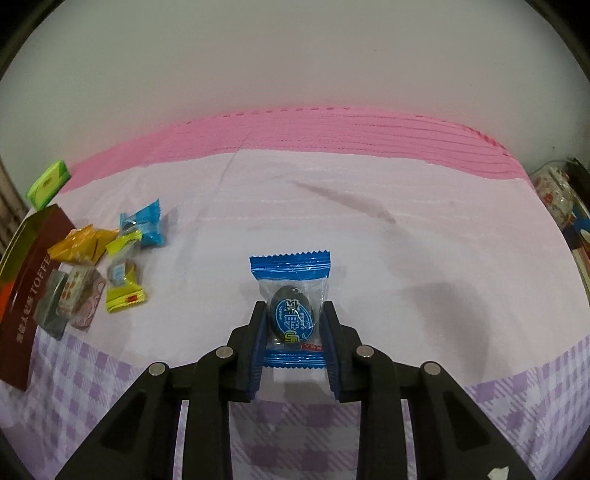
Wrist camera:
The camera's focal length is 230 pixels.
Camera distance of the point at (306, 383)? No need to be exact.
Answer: 0.10m
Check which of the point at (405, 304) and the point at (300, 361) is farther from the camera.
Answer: the point at (405, 304)
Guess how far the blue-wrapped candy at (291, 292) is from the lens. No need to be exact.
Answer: 0.11m
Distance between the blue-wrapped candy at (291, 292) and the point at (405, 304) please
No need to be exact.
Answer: 0.07m
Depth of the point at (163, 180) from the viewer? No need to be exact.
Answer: 0.23m
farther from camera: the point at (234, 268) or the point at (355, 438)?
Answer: the point at (234, 268)
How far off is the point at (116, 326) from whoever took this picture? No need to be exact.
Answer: 0.12m
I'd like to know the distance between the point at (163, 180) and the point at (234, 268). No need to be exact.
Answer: 0.17m
